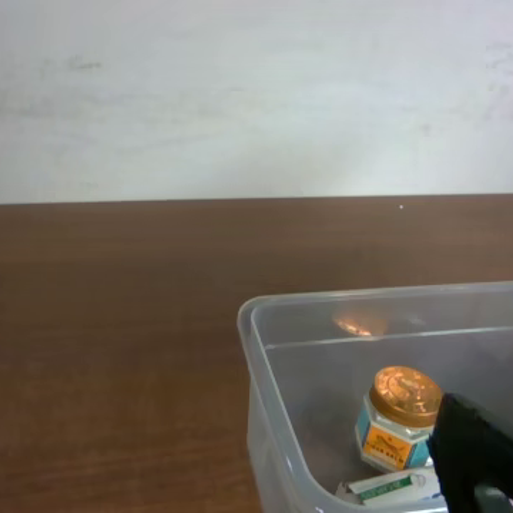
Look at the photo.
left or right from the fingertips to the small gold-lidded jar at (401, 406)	Right
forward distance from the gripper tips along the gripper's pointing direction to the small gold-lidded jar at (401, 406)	120 mm
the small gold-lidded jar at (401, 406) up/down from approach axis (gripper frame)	112 mm down
